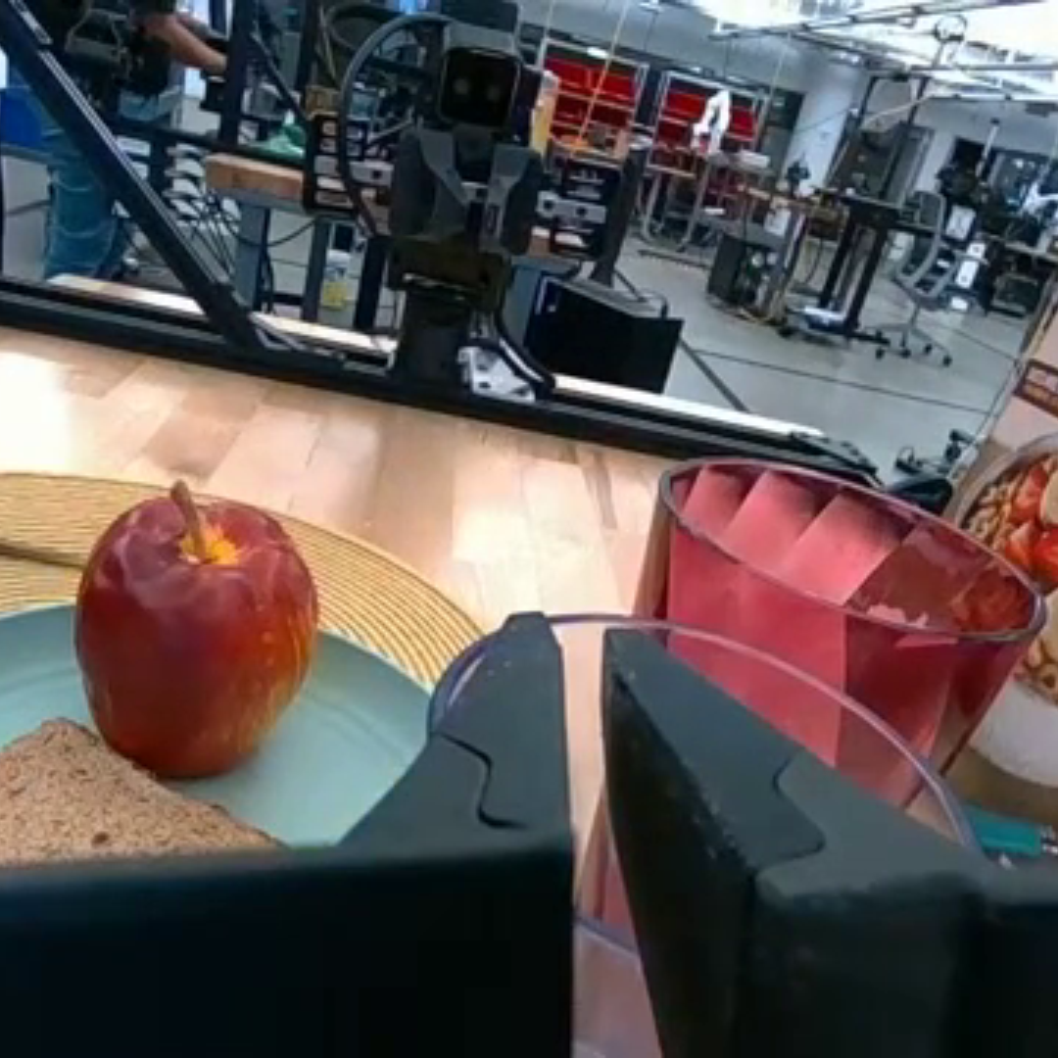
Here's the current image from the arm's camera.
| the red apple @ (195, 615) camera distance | 10.8 inches |
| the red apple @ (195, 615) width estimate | 2.7 inches |
